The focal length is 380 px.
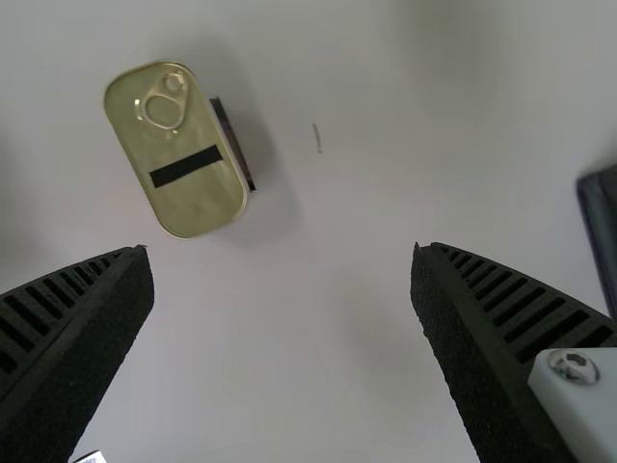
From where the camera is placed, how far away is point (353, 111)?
0.28m

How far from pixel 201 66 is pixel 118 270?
20.9cm

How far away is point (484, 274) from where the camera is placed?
3.77 inches

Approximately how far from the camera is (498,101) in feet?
1.00

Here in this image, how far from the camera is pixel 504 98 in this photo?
30.5 centimetres

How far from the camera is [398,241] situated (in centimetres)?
30.1

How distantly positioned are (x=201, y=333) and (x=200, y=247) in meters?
0.06

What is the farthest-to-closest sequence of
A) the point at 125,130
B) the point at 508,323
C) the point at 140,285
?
the point at 125,130
the point at 140,285
the point at 508,323

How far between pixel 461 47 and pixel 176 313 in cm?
29.8

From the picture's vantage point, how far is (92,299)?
0.09 metres

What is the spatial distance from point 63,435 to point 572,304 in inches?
4.09

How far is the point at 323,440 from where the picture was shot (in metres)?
0.30

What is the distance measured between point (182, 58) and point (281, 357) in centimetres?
23.0

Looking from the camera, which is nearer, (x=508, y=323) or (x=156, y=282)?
(x=508, y=323)

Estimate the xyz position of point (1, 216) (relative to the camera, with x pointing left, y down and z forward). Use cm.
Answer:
(20.6, -1.0, 25.1)

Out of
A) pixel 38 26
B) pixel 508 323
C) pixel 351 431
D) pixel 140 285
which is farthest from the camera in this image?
pixel 351 431

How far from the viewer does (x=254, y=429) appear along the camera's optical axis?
0.29m

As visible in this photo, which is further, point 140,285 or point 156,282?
point 156,282

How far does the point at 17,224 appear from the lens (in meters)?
0.25

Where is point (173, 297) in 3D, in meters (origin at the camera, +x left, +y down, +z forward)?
(0.099, 0.049, 0.276)

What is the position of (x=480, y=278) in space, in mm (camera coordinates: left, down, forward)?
(-43, 12, 95)

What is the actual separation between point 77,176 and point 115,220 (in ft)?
0.13
